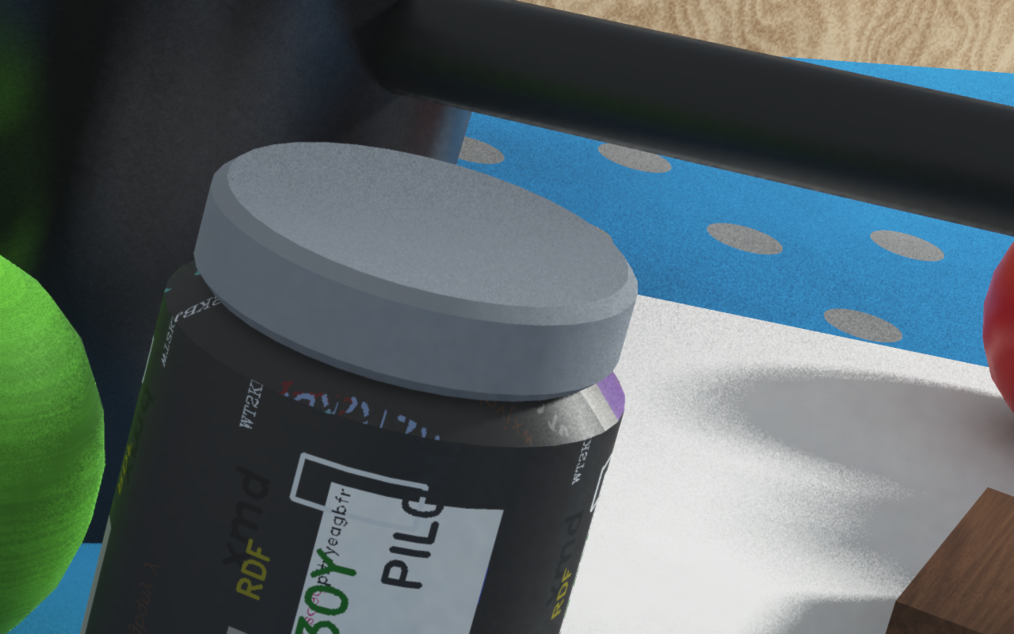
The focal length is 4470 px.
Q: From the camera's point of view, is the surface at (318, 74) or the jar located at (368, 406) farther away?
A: the surface at (318, 74)
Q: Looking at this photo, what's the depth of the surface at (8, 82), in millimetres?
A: 804 millimetres
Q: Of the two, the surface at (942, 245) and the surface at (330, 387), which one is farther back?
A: the surface at (942, 245)
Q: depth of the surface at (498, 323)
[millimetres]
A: 637 millimetres
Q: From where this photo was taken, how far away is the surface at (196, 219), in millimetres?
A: 827 millimetres
